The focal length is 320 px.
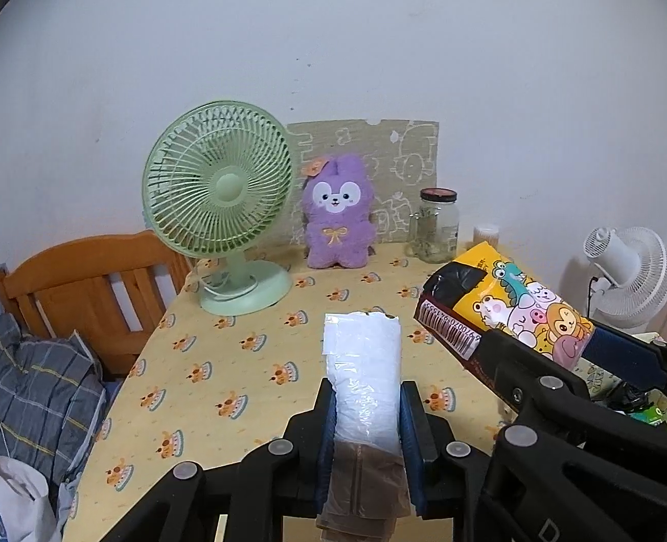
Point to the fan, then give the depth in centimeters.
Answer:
(219, 195), 36.6 centimeters

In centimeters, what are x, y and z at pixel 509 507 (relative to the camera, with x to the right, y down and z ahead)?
(3.5, 4.7, 4.2)

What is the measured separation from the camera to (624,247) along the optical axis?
0.518 m

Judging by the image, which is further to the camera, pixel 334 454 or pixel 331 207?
pixel 331 207

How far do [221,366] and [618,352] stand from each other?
40.7 centimetres

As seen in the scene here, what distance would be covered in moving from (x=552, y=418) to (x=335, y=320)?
0.085 metres

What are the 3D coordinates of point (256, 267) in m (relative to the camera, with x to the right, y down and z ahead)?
(-0.147, -0.009, 0.589)

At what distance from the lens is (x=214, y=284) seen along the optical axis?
1.754 feet

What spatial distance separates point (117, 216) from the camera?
25.41 inches

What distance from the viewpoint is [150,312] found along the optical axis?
73.5 cm

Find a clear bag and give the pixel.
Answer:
[364, 363]

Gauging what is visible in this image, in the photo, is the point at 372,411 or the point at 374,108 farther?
the point at 374,108

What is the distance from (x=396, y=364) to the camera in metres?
0.113

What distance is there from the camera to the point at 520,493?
42 mm

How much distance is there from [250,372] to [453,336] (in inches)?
12.18

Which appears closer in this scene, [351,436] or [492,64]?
[351,436]

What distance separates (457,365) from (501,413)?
8.7cm

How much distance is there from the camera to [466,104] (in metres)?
0.569

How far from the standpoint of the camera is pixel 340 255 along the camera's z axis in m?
0.595
